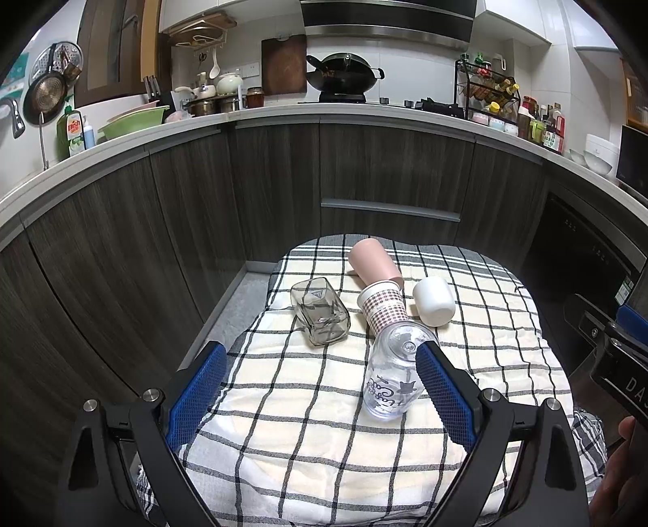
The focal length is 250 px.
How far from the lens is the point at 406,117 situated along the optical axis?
27.94 inches

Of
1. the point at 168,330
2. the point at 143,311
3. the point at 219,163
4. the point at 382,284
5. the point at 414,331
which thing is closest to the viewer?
the point at 414,331

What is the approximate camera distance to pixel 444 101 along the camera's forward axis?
3.410 ft

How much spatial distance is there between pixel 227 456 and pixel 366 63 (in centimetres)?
126.9

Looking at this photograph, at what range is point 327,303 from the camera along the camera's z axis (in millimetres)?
361

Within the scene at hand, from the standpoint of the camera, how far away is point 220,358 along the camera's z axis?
10.0 cm

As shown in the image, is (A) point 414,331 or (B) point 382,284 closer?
(A) point 414,331

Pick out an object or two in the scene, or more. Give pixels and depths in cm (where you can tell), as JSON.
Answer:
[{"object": "checked cloth", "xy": [308, 410], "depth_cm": 28.3}, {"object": "clear printed cup", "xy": [391, 377]}, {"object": "patterned paper cup", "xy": [383, 308], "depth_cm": 35.4}]

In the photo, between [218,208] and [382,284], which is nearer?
[382,284]

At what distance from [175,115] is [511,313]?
1480 millimetres

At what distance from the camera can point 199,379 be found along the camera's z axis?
7.9cm

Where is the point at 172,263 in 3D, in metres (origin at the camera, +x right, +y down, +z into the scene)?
(-0.470, -0.036, 0.686)

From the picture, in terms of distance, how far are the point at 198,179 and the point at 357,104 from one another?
612 millimetres

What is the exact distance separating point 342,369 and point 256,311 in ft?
2.689

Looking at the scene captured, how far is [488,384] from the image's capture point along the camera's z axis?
11.41 inches

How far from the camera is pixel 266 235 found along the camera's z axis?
113.7 cm

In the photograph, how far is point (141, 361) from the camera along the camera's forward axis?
21.47 inches

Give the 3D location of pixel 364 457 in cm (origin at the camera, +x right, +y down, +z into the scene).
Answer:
(5.0, 21.1, 22.9)
